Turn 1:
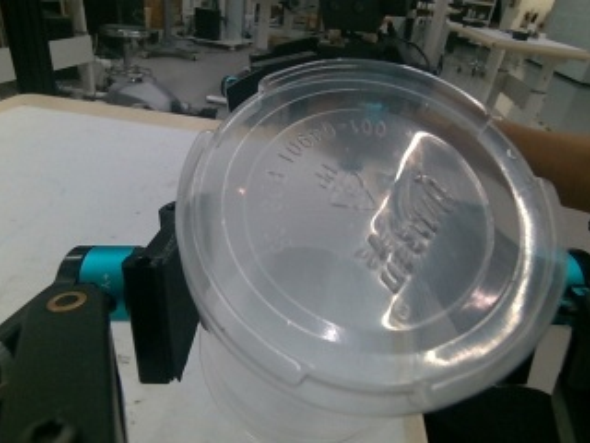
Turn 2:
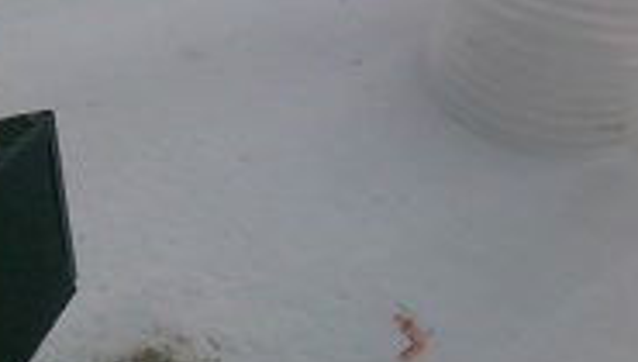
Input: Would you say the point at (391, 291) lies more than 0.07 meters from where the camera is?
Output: Yes
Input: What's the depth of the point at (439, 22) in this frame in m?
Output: The point at (439, 22) sits about 0.195 meters away.
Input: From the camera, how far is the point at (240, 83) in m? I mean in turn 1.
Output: Depth: 0.269 meters.
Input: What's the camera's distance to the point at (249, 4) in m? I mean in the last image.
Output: That's 0.230 meters.
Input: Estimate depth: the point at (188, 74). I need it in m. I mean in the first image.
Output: I'd say 3.176 meters.
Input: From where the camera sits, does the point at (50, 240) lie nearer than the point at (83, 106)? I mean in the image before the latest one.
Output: Yes
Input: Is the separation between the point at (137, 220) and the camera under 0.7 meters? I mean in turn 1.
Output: Yes
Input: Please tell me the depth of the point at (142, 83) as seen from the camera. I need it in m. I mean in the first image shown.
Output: It's about 1.928 meters away.
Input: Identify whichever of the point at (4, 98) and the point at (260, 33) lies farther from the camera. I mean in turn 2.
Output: The farther one is the point at (260, 33).
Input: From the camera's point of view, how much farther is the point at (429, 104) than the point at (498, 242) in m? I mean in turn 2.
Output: The point at (429, 104) sits 0.036 meters further back.
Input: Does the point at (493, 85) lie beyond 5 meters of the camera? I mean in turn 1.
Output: No
